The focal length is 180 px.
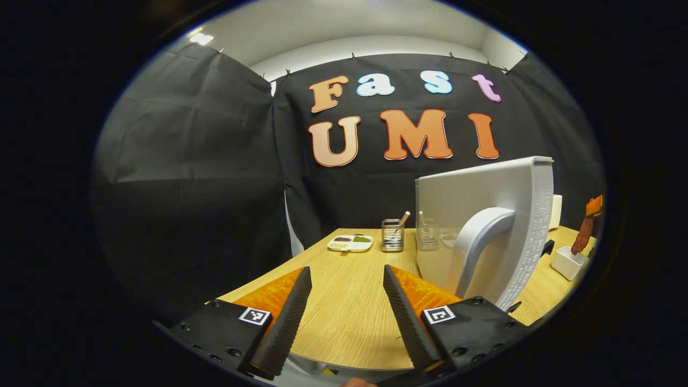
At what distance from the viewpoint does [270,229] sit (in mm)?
861

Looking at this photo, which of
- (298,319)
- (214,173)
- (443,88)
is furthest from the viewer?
(443,88)

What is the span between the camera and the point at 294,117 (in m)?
0.986

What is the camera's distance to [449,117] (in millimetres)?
720

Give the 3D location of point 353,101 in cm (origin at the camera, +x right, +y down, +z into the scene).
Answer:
(6.5, -62.3, 86.1)

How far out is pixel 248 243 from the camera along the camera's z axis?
0.712m

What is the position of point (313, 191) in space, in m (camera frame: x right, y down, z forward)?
(-0.176, -0.032, 1.024)

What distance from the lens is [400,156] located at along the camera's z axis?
0.835 meters

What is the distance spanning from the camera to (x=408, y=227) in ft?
2.810

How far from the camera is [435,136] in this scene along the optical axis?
765 mm

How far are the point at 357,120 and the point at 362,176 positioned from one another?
353 mm

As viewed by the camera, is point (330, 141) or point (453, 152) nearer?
point (453, 152)

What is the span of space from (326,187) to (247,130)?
58.8 centimetres

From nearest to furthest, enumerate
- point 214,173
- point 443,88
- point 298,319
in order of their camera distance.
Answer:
point 298,319 < point 214,173 < point 443,88

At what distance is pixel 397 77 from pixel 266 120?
0.877m

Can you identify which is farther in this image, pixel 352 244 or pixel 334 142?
pixel 334 142

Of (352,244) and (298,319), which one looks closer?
(298,319)

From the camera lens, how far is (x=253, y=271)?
705mm

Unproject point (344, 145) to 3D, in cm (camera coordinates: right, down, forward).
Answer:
(1.1, -31.6, 90.2)

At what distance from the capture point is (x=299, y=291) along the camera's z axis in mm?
105

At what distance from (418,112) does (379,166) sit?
1.376 feet

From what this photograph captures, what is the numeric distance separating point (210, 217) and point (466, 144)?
50.36 inches

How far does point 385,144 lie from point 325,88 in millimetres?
598
